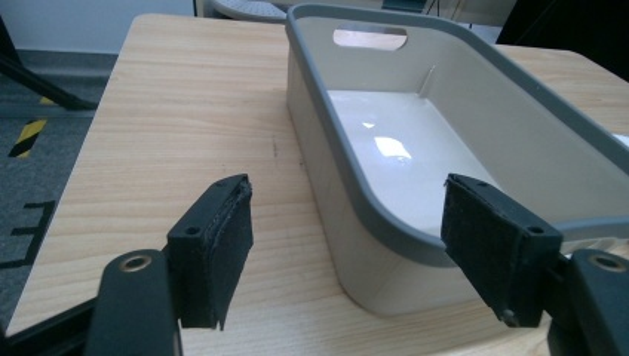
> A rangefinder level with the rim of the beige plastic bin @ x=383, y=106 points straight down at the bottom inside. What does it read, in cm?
8.7
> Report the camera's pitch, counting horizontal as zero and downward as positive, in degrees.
44
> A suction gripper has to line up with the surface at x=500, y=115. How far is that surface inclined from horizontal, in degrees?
87
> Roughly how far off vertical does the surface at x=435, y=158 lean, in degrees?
89
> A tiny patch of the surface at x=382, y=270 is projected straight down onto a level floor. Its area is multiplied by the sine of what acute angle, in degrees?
7
